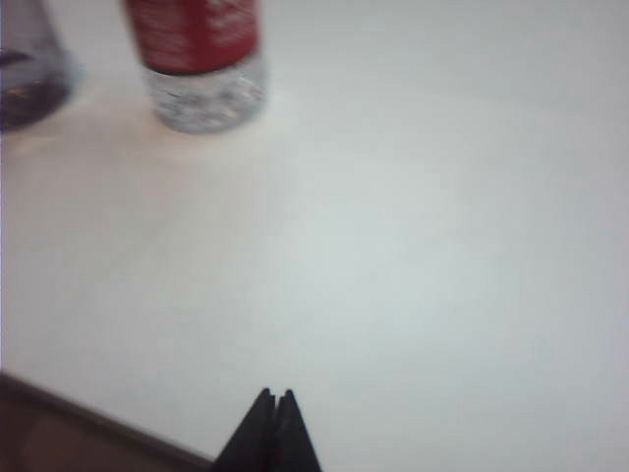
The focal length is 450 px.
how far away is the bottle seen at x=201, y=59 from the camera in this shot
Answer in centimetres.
20.5

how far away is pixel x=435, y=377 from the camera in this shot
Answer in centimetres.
15.3

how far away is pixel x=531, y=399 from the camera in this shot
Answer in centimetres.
14.8

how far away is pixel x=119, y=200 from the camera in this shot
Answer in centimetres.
21.0

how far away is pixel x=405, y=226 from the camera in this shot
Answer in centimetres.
19.5

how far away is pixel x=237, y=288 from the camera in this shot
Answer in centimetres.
17.8

